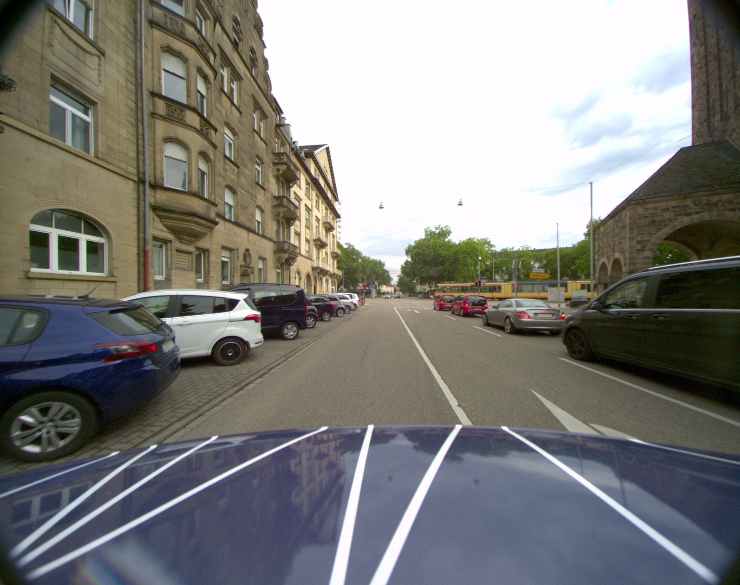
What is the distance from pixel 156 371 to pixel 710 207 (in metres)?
24.3

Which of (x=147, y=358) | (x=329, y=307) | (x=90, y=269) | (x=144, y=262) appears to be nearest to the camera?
(x=147, y=358)

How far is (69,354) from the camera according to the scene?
8.07 ft

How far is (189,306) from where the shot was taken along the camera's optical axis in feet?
16.8

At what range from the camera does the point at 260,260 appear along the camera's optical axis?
1911cm

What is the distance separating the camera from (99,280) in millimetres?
8547

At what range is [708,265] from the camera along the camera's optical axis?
692 inches

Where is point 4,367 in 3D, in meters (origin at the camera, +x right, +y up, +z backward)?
(-3.12, -0.61, -2.21)

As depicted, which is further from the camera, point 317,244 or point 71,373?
point 317,244

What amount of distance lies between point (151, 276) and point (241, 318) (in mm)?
7486

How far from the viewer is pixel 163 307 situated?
485cm

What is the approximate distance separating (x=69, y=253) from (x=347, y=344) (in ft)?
32.2

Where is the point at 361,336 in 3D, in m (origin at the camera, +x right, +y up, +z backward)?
(-0.42, -1.63, -10.46)

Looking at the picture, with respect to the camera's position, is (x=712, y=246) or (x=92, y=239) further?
(x=712, y=246)

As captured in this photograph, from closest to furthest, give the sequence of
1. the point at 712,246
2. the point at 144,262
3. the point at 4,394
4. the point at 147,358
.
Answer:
the point at 4,394 → the point at 147,358 → the point at 144,262 → the point at 712,246

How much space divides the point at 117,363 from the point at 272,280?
18866 millimetres

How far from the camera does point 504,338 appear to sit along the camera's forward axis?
9.29m

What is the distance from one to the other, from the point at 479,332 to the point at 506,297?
4143 centimetres

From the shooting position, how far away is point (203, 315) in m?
5.16

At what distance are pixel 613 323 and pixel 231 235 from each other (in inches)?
668

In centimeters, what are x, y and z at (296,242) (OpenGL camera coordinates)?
(-773, 543, -2674)

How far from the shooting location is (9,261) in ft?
20.8

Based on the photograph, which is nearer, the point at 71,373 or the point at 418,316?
the point at 71,373
